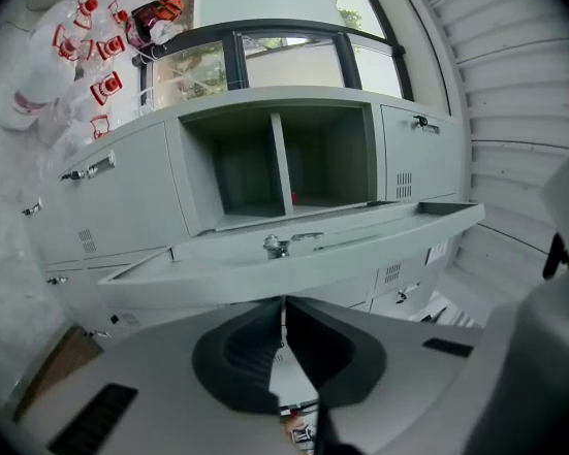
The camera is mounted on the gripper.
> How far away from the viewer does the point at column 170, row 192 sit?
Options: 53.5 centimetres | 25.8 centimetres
25.8 centimetres
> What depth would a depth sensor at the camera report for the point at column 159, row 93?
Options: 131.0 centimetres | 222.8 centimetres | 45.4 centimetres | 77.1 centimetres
77.1 centimetres
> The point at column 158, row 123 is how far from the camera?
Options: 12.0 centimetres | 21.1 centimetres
21.1 centimetres
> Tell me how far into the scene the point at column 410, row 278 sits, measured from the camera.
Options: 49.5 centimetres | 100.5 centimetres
49.5 centimetres
